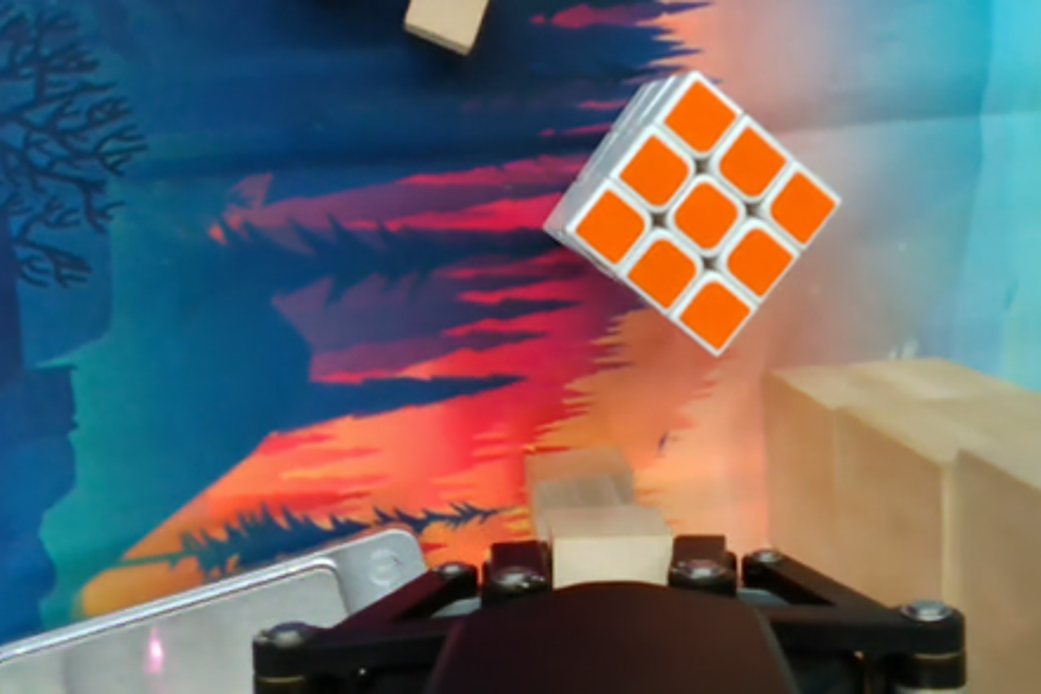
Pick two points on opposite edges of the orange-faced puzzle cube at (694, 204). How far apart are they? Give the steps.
True span ~ 5.5 cm
Endpoints: (631, 287), (758, 123)
Apparent span = sqrt((758 - 631)**2 + (287 - 123)**2) = 207 px
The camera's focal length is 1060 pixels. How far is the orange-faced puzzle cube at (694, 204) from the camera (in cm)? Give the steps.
Depth = focal length * true span / apparent span = 1060 * 5.5 / 207 = 28.2 cm
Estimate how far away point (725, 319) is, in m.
0.287
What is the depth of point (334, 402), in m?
0.325
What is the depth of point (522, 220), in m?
0.329
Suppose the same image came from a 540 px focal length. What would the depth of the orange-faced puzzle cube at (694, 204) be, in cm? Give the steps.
Depth = focal length * true span / apparent span = 540 * 5.5 / 207 = 14.3 cm
